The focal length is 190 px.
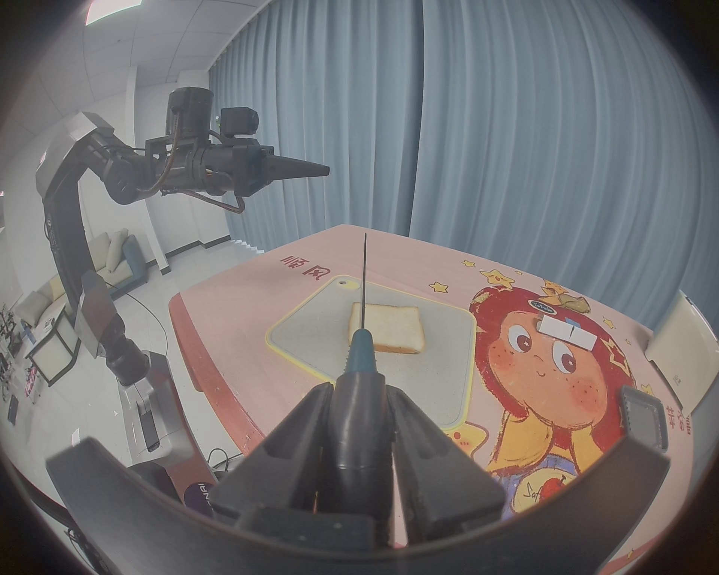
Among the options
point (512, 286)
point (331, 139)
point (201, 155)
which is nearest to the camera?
point (201, 155)

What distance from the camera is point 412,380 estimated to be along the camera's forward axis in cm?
19.4

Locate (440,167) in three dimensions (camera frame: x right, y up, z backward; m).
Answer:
(0.396, 0.585, -0.814)

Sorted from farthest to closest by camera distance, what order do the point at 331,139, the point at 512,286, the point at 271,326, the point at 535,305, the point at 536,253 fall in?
1. the point at 331,139
2. the point at 536,253
3. the point at 512,286
4. the point at 535,305
5. the point at 271,326

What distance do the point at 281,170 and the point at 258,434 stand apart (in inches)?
10.73

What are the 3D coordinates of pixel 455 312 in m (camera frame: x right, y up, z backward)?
(0.151, -0.040, -0.286)

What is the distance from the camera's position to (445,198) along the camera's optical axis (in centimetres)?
87.5

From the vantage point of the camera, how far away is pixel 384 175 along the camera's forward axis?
0.99 metres

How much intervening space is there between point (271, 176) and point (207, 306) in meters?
0.26

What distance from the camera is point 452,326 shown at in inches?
10.25

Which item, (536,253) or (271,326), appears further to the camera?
(536,253)

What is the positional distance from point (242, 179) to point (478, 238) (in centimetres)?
103.0

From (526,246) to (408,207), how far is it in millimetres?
634

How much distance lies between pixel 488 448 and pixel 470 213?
994mm

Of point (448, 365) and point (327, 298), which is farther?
point (327, 298)

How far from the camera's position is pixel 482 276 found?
388 millimetres

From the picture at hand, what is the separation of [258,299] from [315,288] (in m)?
0.10

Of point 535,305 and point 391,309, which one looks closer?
point 391,309

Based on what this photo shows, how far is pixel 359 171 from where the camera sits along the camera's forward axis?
1084 millimetres

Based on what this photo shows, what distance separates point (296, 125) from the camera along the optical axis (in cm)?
113.8

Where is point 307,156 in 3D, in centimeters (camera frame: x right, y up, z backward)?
(-37.2, 94.3, -121.9)

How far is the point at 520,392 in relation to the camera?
0.548 ft

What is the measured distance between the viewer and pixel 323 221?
4.763 ft
